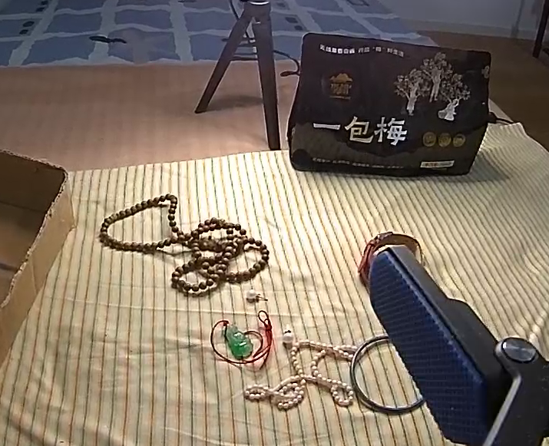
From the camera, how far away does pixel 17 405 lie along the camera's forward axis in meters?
0.287

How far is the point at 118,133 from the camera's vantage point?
55.1cm

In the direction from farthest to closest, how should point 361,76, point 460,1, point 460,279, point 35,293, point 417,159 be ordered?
point 460,1 → point 417,159 → point 361,76 → point 460,279 → point 35,293

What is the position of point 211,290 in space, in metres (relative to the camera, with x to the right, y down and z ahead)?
(-0.051, 0.057, 0.395)

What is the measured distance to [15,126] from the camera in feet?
1.729

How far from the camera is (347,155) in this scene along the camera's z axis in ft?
1.718

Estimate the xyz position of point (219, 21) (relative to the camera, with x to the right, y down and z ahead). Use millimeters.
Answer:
(-107, -413, 911)

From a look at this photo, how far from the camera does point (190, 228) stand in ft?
1.467

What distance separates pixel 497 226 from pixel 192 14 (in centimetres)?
76.1

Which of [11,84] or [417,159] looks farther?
[11,84]

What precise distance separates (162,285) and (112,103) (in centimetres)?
32.3

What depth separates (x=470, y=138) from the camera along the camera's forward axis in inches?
20.53

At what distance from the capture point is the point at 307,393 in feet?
1.111

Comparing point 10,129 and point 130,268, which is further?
point 10,129

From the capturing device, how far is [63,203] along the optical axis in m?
0.371

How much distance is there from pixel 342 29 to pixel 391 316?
95.2cm

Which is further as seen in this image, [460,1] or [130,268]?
[460,1]

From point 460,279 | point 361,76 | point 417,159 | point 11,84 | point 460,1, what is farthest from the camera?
point 460,1

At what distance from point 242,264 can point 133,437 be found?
18.4 cm

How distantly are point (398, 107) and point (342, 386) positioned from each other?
0.308 metres

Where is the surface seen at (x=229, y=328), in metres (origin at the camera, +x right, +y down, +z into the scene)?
(-0.032, 0.083, 0.368)

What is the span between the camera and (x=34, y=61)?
0.686 m

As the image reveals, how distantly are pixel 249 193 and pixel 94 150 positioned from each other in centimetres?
19.0
